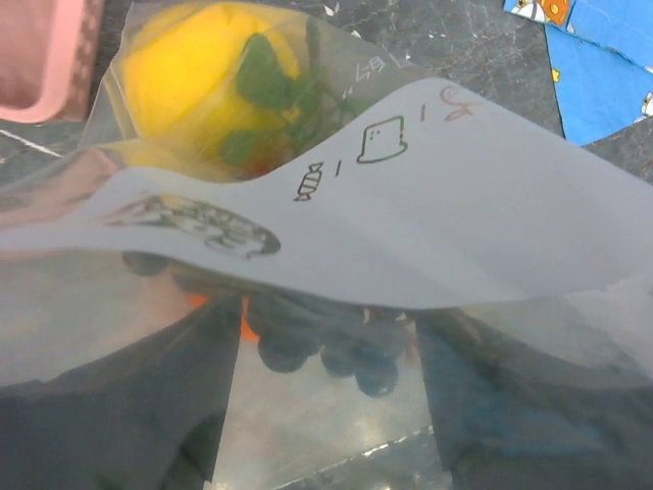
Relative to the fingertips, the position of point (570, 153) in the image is higher.
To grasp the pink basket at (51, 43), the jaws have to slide left.
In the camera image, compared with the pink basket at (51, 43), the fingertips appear lower.
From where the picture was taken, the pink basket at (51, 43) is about 18.1 cm away.
